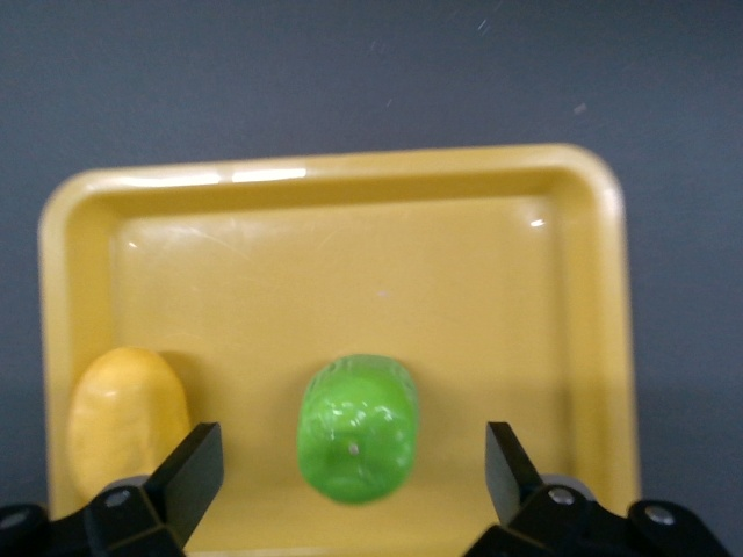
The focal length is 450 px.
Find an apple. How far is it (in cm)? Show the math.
Location: (359, 428)
Endpoints: (298, 422), (417, 435)
Size in pixels = √((417 − 298)² + (435 − 422)²) = 120 px
Real size ≈ 5.7 cm
Distance from the camera = focal length × real size / size in pixels = 450 × 5.7 / 120 = 21.4 cm
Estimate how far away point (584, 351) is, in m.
0.271
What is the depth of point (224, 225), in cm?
28.6
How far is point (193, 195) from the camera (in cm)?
27.1
